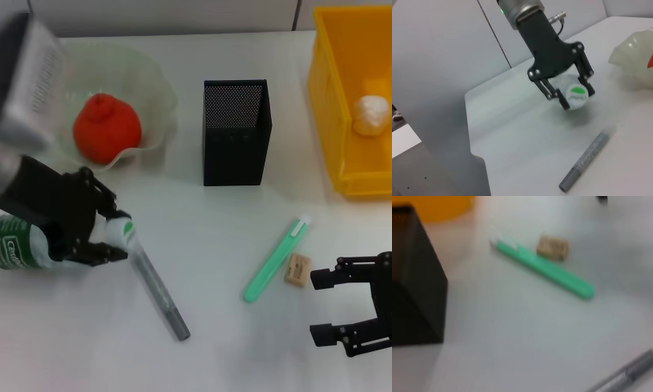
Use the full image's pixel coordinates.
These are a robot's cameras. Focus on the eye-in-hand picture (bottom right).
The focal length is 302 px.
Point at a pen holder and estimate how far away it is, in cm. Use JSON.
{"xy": [397, 278], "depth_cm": 20.8}
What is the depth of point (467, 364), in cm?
28.1
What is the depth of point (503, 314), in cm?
30.8
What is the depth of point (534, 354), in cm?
28.2
